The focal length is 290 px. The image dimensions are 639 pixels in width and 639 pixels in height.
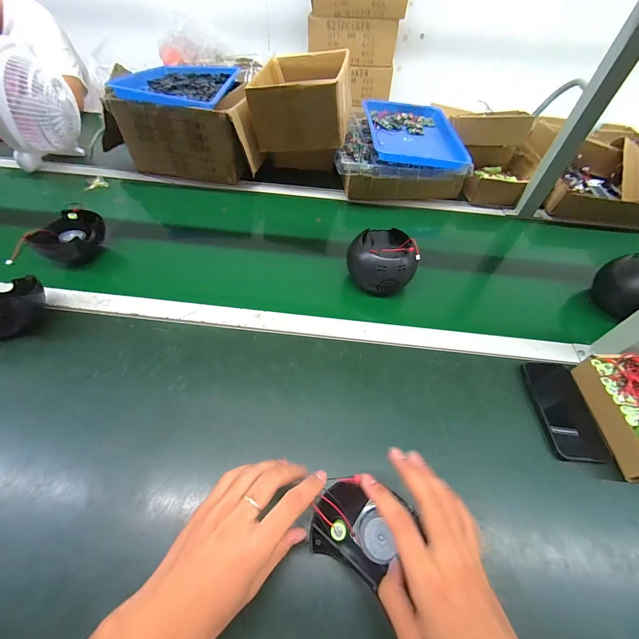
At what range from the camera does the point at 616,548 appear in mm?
343

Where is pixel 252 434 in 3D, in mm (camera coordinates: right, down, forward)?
(-95, 162, 415)

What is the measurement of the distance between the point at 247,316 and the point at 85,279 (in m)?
0.482

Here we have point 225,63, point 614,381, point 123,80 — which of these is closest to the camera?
point 614,381

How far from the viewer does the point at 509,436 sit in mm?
413

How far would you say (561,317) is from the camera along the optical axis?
66.5 cm

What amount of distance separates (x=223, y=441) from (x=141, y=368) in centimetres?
17.8

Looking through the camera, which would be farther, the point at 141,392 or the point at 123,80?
the point at 123,80

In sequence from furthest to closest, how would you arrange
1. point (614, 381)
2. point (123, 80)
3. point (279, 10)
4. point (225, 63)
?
1. point (279, 10)
2. point (225, 63)
3. point (123, 80)
4. point (614, 381)

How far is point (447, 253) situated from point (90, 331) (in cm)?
90.5

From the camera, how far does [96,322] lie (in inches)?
19.90

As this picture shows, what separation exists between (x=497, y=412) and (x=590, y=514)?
0.145 m

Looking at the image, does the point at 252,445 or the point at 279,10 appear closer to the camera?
the point at 252,445

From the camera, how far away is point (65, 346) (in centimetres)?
47.8

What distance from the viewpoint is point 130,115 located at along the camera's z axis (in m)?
0.711

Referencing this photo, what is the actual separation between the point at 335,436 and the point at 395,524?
0.172 m

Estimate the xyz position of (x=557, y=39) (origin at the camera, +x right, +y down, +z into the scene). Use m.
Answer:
(1.097, -1.294, 1.358)

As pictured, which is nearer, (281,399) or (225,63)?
(281,399)

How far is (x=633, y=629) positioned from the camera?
30.5 cm

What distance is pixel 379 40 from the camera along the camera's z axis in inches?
61.79

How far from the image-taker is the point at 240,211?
898mm

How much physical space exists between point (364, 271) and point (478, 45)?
199.1 centimetres

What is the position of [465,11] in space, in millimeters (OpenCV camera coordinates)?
(794, -1674, 1596)
